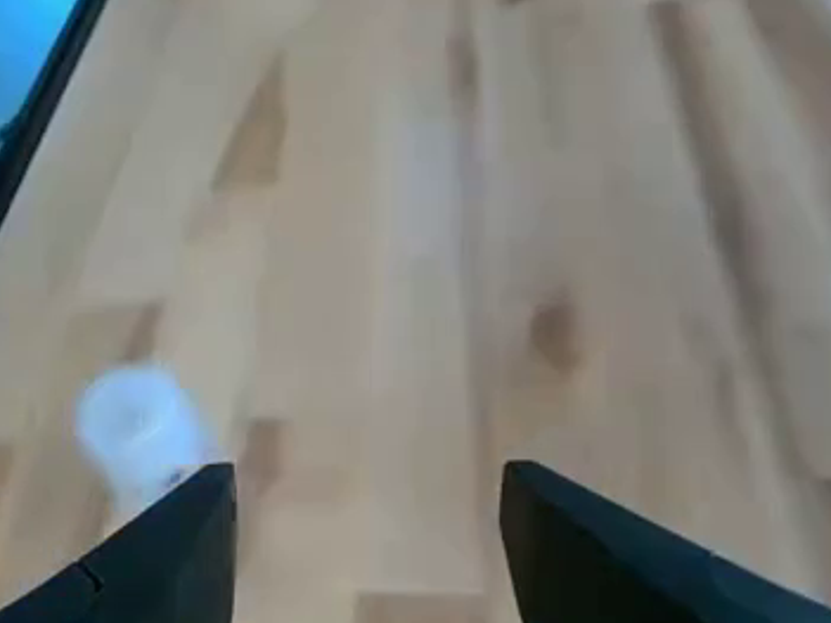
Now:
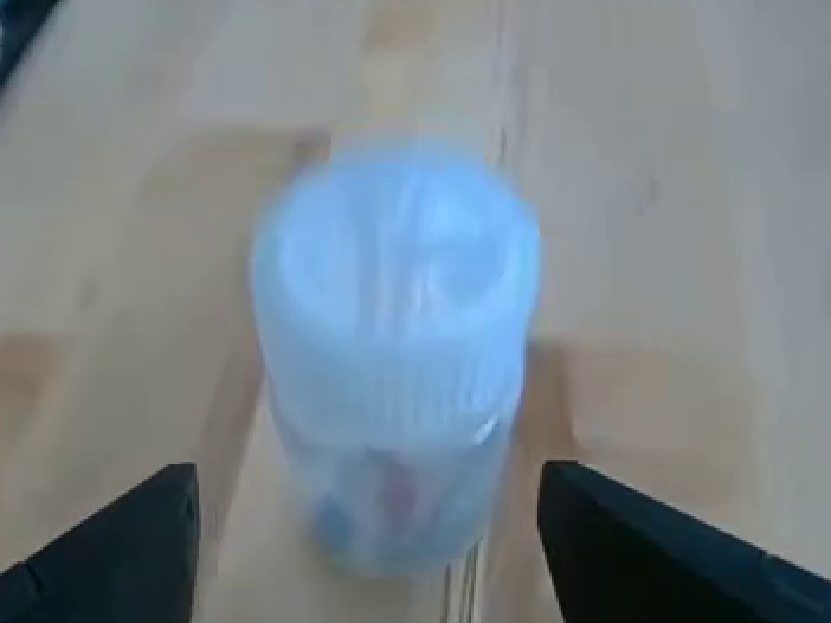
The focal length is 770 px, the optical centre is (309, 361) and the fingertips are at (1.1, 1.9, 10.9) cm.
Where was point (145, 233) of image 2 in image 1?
[60, 376]
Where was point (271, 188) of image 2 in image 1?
[134, 338]
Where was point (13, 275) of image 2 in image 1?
out of view
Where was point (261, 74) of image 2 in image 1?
[126, 264]
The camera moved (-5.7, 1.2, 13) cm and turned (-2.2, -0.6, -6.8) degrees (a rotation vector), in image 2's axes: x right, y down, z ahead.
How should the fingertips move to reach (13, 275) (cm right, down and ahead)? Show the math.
Same point in image 1: out of view, so can't triangulate
Estimated depth ≈ 16.4 cm
Right of the camera = (x - centre x) * depth / focal length = (13 - 309) * 16.4 / 770 = -6.3 cm
Down from the camera = (y - centre y) * depth / focal length = (275 - 361) * 16.4 / 770 = -1.8 cm
From the fingertips = (right, down, depth) - fingertips = (-6.3, -1.8, 16.4) - (1.1, 1.9, 10.9) = (-7.4, -3.7, 5.5) cm
Between the fingers? no
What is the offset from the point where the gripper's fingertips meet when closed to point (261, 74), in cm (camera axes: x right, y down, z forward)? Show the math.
Same point in image 1: (126, 264)
Lens distortion: small
Corrected for the turn = (126, 264) rotated by (2.2, 0.6, 6.8) degrees = (148, 213)
Disparity in y = 213 - 74 = 139 px
Pixels from centre = 213 - 361 = -148 px
Depth = (focal length * move down - pixels from centre * move ahead) / disparity = (770 * 1.2 - (-148) * 13) / 139 = (924 - (-1924)) / 139 = 2848 / 139 = 20.5 cm
Right of the camera = (x - centre x) * depth / focal length = (261 - 309) * 20.5 / 770 = -1.3 cm
Down from the camera = (y - centre y) * depth / focal length = (74 - 361) * 20.5 / 770 = -7.6 cm
From the fingertips = (right, down, depth) - fingertips = (-1.3, -7.6, 20.5) - (1.1, 1.9, 10.9) = (-2.4, -9.5, 9.6) cm
Between the fingers? no
